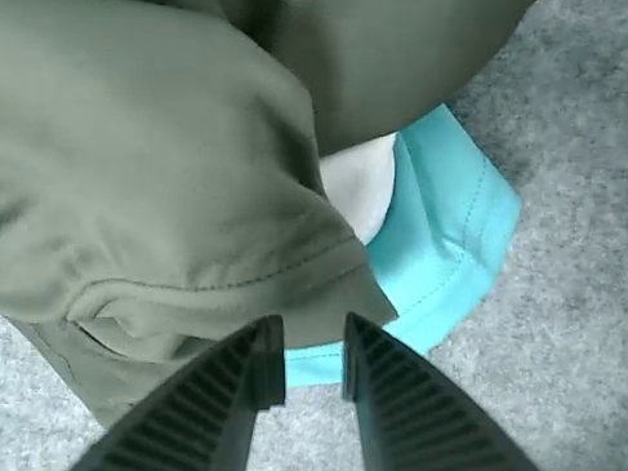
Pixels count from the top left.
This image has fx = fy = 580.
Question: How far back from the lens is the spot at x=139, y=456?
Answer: 0.088 meters

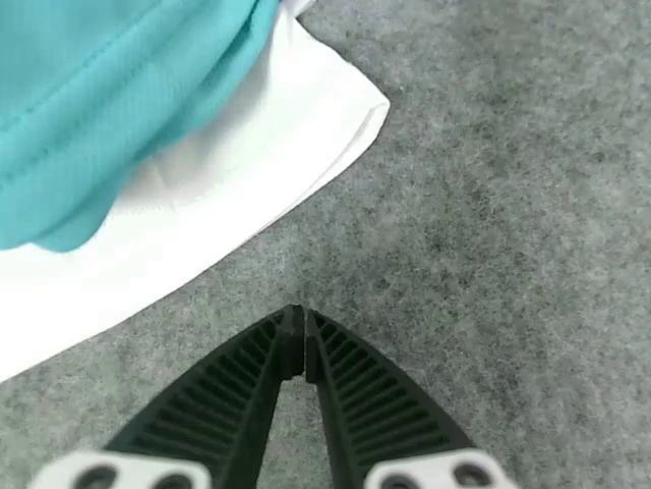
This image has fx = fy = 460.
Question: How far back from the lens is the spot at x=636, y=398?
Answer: 0.133 meters

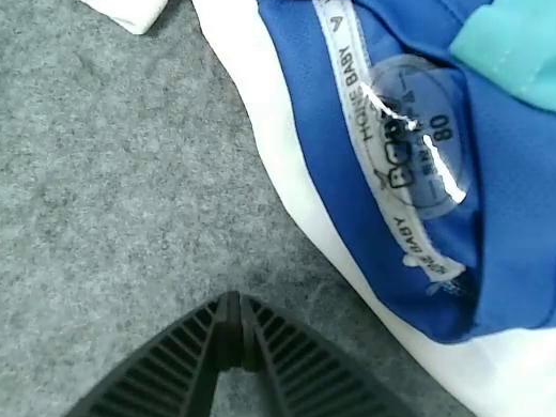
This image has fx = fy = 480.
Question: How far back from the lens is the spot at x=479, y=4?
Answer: 0.128 meters

